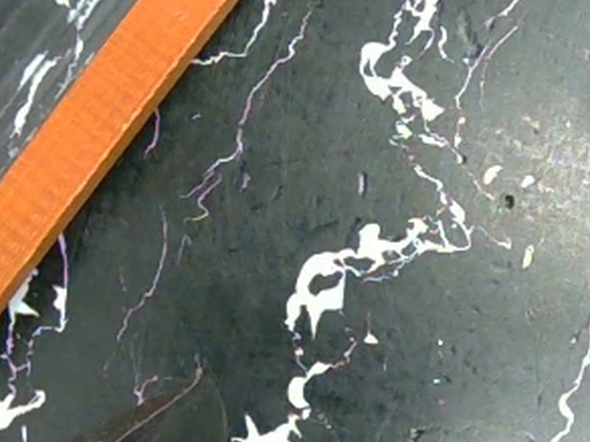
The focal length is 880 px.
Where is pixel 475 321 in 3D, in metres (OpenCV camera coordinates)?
(0.058, 0.032, 0.274)

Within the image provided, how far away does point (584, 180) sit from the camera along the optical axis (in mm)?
271

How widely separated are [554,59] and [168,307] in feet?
0.477

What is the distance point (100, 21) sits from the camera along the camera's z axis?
29.0cm

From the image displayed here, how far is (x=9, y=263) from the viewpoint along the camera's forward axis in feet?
0.883

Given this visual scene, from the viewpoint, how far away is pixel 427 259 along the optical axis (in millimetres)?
277

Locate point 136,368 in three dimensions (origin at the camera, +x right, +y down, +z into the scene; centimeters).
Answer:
(-4.8, 4.7, 28.8)

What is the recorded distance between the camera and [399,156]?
28.0cm

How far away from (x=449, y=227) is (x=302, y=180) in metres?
0.049

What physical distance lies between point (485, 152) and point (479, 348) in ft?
0.206

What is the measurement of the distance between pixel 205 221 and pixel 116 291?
3.5 cm

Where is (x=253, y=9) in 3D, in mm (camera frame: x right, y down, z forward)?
(-11, -65, 288)

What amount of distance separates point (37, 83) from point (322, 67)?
0.086 meters

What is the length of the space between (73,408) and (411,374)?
106 millimetres

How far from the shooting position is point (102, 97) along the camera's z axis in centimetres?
26.8

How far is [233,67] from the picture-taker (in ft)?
0.944

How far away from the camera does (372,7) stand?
0.283 m

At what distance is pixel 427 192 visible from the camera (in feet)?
0.912
